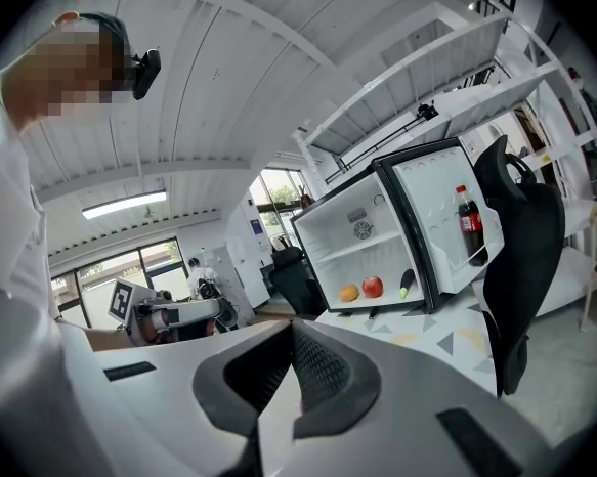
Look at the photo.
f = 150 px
With the spot at (x=320, y=182) set to zero depth, the spot at (x=207, y=208) sits at 7.6 ft.
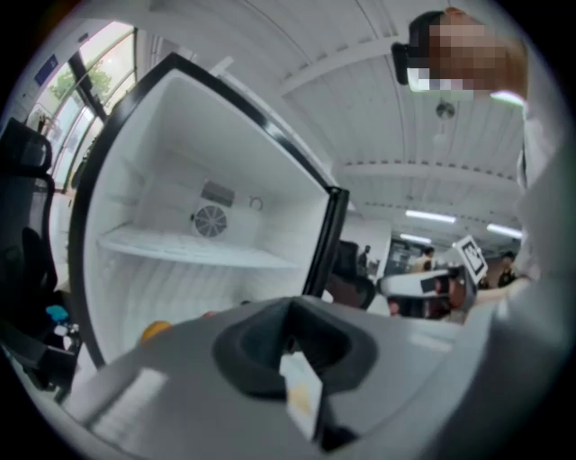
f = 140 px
With the spot at (x=247, y=250) set to zero depth, the spot at (x=348, y=110) sits at 3.3 ft.
